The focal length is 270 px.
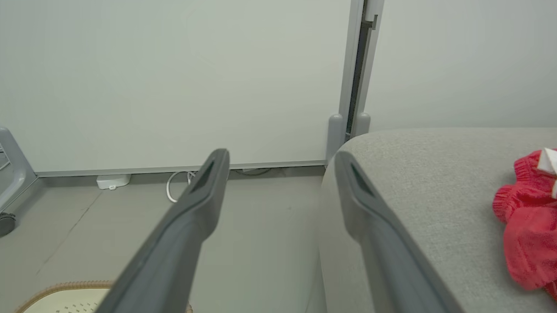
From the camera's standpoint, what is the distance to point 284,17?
1.967 ft

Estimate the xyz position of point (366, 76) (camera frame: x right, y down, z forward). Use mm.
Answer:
(230, -211, 690)

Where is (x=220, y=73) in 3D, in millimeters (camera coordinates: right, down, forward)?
(-148, -211, 668)

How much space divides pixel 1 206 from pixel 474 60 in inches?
52.18

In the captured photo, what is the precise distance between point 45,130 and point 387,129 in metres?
0.982

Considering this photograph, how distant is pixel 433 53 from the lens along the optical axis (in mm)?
653

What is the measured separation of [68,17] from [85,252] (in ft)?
1.857

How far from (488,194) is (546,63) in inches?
25.70

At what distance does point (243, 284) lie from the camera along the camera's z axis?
608 mm

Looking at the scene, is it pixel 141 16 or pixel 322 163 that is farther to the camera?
pixel 322 163

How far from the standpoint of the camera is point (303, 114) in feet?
2.447

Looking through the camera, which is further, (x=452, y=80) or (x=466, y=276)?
(x=452, y=80)

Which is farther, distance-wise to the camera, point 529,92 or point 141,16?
point 529,92

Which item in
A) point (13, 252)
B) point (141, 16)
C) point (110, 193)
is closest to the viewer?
point (141, 16)

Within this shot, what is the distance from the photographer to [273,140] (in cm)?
79.4

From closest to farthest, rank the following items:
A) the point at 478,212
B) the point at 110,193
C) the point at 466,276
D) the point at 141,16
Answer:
the point at 466,276 < the point at 478,212 < the point at 141,16 < the point at 110,193

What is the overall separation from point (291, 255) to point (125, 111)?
1.887 feet

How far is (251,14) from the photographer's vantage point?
0.592 meters

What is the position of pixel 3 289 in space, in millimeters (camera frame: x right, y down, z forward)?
(-631, 306, 597)

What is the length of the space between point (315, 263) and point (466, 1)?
0.708 metres

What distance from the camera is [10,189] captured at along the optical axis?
75.5cm

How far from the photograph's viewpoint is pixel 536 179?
26.9 cm

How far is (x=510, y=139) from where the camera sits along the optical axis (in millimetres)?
408
